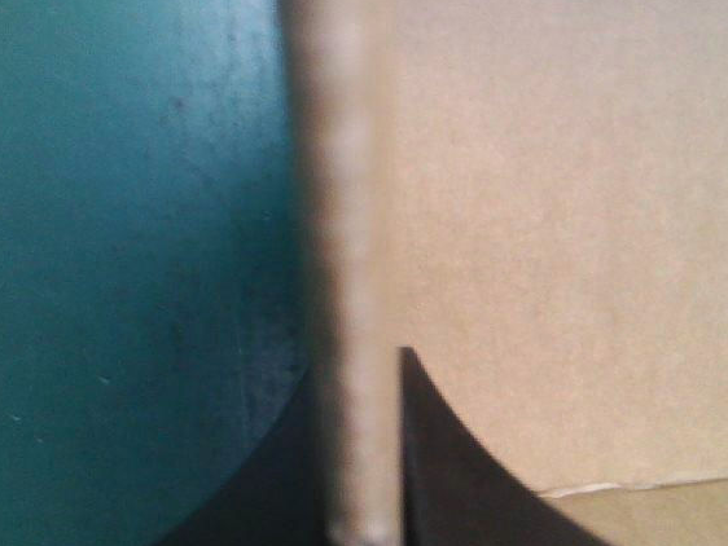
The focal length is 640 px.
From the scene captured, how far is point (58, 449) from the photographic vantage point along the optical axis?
21.4 cm

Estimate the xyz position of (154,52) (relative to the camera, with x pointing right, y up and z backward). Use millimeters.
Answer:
(-65, 68, -195)

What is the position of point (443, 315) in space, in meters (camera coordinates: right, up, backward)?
(0.028, -0.015, -0.226)

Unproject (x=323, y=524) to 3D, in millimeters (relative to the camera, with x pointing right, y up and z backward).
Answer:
(-4, -26, -68)

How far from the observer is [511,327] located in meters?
0.23

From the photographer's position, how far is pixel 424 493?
7.4cm

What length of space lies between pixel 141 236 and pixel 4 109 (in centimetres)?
5.5

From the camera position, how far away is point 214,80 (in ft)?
0.65

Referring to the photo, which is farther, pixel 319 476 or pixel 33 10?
pixel 33 10

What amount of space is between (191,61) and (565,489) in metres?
0.20

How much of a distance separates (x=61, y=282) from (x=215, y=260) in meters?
0.05

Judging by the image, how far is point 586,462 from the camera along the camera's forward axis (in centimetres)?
24.7

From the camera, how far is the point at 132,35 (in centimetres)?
19.3

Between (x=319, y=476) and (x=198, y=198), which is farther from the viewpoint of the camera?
(x=198, y=198)

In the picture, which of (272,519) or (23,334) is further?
(23,334)

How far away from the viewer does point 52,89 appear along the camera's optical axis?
19.4cm

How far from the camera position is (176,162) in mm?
201

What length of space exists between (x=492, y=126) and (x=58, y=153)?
139 mm

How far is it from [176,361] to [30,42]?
4.30 inches

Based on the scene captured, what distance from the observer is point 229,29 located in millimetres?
196

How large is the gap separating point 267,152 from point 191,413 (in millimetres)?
91
